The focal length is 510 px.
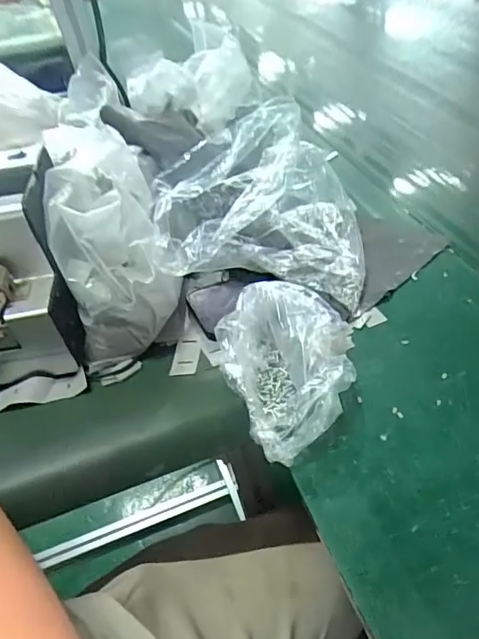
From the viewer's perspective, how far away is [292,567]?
0.48 meters

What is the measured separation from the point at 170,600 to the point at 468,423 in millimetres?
314

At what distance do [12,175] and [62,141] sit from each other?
0.357 feet

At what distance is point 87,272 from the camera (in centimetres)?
48.3

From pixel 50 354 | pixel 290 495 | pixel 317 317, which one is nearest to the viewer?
pixel 317 317

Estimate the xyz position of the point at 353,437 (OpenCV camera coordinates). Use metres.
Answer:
(0.098, 0.102, 0.414)

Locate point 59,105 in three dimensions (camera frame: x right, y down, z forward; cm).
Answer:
(-22.1, -25.6, 73.0)

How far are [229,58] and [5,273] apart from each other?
51.3cm

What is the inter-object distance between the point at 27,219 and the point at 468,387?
0.41m

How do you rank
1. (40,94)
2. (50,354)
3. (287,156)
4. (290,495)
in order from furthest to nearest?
1. (40,94)
2. (290,495)
3. (287,156)
4. (50,354)

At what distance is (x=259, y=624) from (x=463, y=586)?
0.21 m

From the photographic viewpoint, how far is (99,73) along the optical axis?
0.75 meters

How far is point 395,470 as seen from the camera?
15.18 inches

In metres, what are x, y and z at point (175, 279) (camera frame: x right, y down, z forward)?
(-0.059, -0.032, 0.514)

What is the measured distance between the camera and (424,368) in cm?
46.0

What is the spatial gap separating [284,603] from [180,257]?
34.5 centimetres

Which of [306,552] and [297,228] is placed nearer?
[306,552]

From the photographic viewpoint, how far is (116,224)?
1.617 feet

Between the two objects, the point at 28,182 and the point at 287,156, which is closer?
the point at 28,182

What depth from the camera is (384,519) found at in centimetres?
35.4

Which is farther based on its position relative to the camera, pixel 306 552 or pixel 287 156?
pixel 287 156

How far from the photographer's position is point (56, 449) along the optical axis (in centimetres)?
45.9

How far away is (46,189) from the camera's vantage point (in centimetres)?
52.3
